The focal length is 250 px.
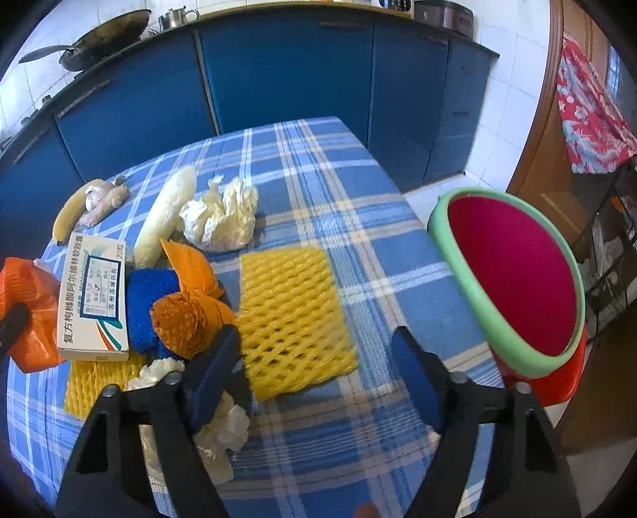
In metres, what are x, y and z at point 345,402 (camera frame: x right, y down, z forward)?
(0.015, 0.074, 0.115)

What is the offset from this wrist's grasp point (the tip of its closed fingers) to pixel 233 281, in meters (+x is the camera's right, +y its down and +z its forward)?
(-0.059, -0.024, 0.036)

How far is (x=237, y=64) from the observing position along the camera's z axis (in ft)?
1.287

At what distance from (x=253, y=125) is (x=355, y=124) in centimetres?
32.4

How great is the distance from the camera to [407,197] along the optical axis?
105.8 centimetres

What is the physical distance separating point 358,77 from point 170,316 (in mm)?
741

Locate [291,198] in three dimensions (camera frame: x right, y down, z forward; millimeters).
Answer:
(-23, -59, 217)

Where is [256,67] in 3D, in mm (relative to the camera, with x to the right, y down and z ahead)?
(-140, -456, 418)

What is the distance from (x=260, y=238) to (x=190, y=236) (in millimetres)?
55

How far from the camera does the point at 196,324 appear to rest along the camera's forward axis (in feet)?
0.313

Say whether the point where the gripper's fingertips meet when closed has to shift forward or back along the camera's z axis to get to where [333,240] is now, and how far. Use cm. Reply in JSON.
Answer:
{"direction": "forward", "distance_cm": 5.4}

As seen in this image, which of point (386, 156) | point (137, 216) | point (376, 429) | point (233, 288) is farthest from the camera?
point (386, 156)

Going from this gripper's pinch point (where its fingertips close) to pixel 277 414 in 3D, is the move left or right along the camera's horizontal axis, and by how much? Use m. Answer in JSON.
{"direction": "left", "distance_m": 0.022}

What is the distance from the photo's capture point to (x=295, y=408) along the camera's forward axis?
0.374ft

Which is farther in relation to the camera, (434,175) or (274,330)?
(434,175)

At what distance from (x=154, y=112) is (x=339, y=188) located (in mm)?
493

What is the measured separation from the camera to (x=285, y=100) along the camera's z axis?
0.519 metres

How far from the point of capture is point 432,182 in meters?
1.103

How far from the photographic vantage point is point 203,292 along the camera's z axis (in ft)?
0.390

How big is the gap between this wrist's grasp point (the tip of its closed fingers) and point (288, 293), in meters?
0.027

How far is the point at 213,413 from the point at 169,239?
0.139m

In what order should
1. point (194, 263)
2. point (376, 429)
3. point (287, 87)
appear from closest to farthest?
1. point (376, 429)
2. point (194, 263)
3. point (287, 87)

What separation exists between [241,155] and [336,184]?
0.139m

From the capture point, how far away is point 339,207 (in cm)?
20.6

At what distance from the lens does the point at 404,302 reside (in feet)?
0.491

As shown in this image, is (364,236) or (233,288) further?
(364,236)

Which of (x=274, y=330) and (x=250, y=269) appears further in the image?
(x=250, y=269)
